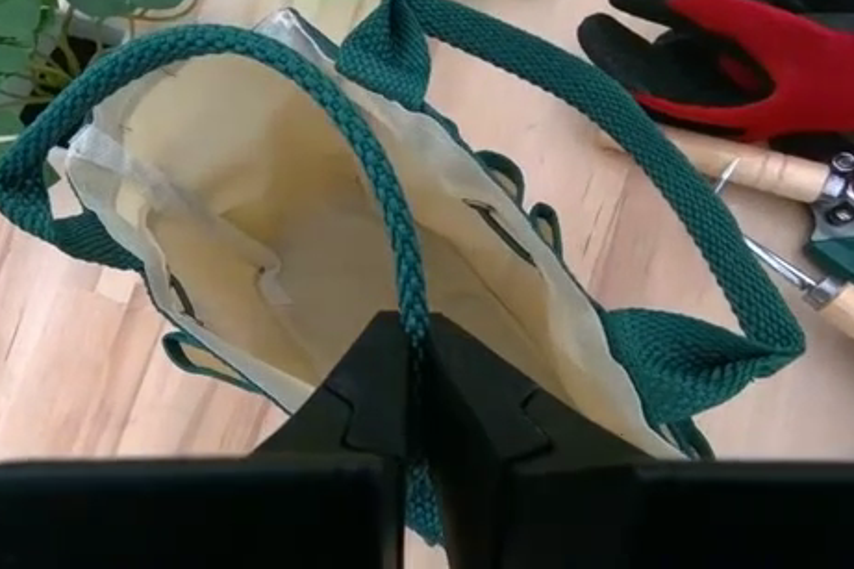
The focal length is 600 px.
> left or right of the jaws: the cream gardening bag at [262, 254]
Left for the cream gardening bag at [262, 254].
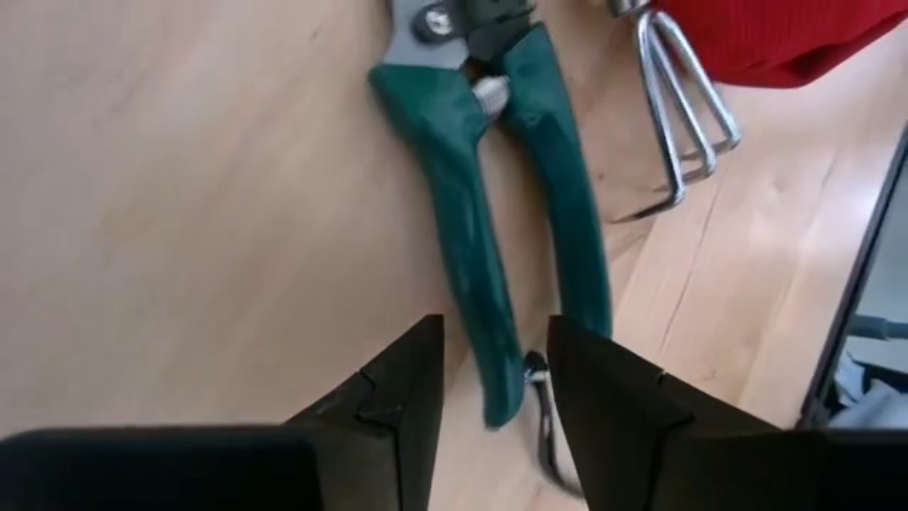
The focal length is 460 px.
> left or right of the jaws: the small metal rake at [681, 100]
Right for the small metal rake at [681, 100].
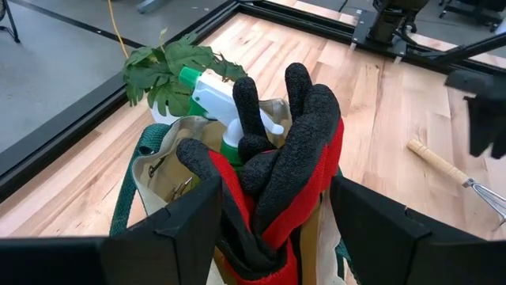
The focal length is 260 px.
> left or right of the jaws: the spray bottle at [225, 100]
Left for the spray bottle at [225, 100].
